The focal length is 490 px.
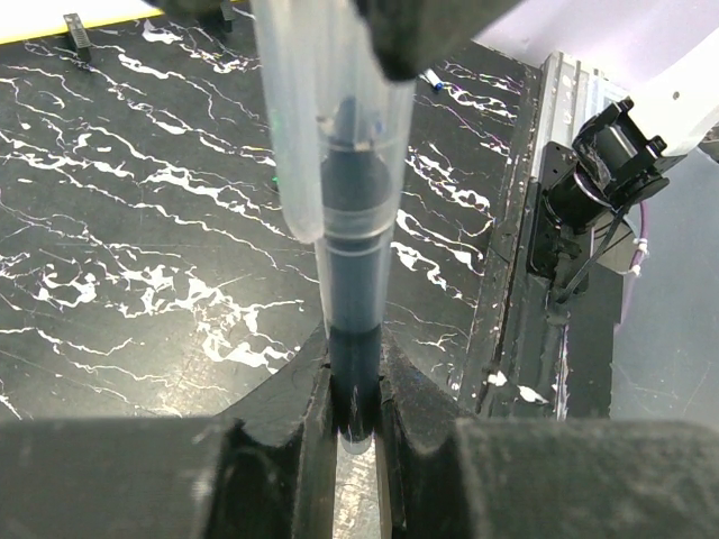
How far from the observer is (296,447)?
2.28 inches

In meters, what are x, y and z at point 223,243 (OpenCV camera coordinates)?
(-0.120, -0.023, 0.429)

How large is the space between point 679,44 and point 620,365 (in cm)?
47.3

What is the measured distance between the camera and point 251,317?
40.5cm

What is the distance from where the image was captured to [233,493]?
4.2 centimetres

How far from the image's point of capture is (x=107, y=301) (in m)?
0.380

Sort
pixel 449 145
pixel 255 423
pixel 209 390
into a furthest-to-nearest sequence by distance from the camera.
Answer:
pixel 449 145 → pixel 209 390 → pixel 255 423

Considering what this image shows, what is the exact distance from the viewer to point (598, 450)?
0.107 ft

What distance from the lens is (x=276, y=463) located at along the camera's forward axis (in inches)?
1.79

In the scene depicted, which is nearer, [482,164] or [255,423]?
[255,423]

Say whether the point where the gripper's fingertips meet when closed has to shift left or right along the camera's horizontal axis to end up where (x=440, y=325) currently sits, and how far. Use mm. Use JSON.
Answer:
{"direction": "right", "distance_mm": 77}

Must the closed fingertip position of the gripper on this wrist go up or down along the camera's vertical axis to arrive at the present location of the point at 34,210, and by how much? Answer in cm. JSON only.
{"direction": "up", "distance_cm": 6.7}

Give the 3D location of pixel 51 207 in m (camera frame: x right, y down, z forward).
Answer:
(-0.256, -0.052, 0.402)

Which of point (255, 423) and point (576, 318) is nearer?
point (255, 423)

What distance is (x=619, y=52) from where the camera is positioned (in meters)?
0.685

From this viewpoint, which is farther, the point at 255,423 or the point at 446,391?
the point at 446,391

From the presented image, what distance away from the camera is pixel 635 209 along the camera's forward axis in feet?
1.953

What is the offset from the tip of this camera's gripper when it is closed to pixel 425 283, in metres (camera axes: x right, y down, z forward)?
(0.064, -0.006, 0.318)

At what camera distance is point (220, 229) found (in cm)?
43.4

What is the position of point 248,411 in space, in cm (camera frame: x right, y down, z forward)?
(-1.8, 2.4, 8.1)

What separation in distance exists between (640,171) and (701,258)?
9.52 inches

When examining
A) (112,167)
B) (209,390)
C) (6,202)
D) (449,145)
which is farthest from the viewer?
(449,145)

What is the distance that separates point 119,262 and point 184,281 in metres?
0.054

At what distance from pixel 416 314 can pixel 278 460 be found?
408 mm

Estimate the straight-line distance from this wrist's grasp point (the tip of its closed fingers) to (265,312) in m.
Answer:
0.273

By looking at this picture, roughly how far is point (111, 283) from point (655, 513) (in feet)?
1.368

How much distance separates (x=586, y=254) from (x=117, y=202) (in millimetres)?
476
